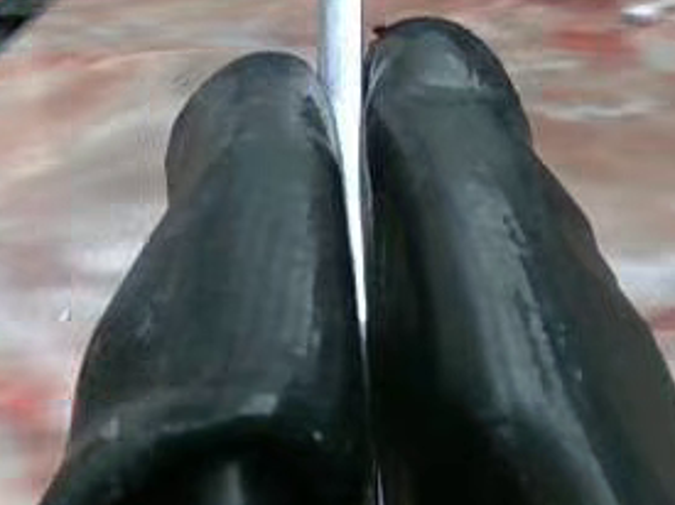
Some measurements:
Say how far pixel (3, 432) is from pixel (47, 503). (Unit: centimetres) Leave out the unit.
21.7
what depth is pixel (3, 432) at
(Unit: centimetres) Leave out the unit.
27.1
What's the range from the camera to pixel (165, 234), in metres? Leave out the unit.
0.071
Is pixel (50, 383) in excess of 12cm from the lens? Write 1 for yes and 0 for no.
1
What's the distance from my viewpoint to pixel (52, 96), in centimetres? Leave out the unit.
50.3
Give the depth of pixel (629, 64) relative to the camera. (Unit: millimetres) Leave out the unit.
523
